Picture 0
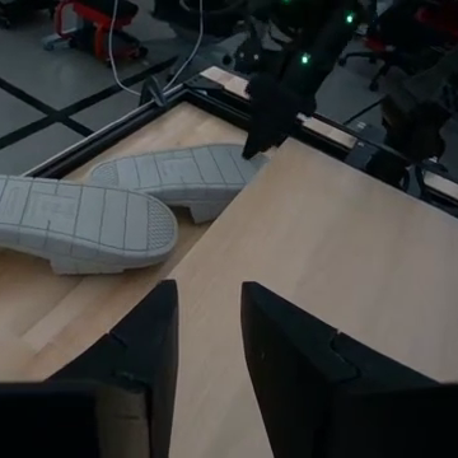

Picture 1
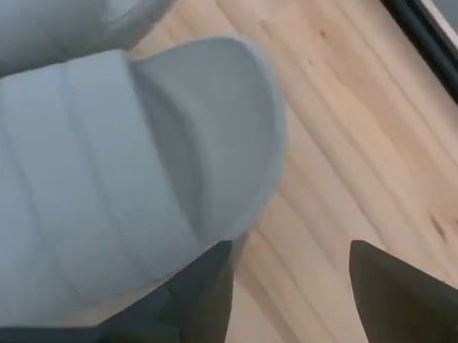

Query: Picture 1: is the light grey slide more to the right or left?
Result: Left.
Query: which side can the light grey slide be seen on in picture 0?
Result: Left.
